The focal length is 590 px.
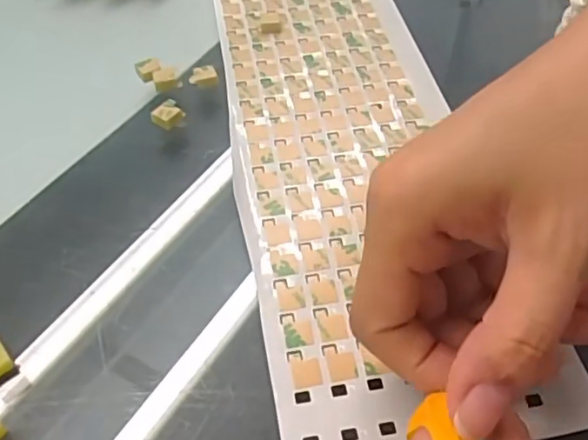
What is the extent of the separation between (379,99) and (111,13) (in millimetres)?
178

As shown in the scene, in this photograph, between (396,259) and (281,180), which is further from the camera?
(281,180)

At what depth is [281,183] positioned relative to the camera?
24.9 centimetres

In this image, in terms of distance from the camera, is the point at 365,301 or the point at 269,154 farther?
the point at 269,154

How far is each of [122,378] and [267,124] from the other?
85.3 centimetres

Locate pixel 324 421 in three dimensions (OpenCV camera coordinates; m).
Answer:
(0.010, 0.063, 0.185)

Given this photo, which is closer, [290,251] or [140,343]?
[290,251]

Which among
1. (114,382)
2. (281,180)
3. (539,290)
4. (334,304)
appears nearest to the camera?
(539,290)

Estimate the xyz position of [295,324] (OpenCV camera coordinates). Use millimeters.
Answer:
(1, 36, 207)

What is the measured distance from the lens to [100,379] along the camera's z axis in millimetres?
1000

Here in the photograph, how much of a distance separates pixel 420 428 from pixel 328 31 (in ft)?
0.727

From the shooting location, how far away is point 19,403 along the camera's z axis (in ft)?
2.922

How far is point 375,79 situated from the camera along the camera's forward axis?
0.952 ft

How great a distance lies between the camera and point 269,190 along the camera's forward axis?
0.805 feet

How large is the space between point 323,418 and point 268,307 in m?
0.044

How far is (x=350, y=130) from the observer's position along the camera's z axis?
26.8 centimetres

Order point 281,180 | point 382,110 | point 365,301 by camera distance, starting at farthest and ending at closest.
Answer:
point 382,110
point 281,180
point 365,301

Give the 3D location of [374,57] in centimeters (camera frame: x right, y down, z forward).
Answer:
(4.1, -8.2, 30.2)

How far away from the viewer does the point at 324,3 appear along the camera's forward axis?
332 millimetres

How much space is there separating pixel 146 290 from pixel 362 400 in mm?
878

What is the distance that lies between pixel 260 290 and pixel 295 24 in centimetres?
16.9

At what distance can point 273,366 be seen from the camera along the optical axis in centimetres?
19.7

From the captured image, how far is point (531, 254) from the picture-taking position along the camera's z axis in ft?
0.482
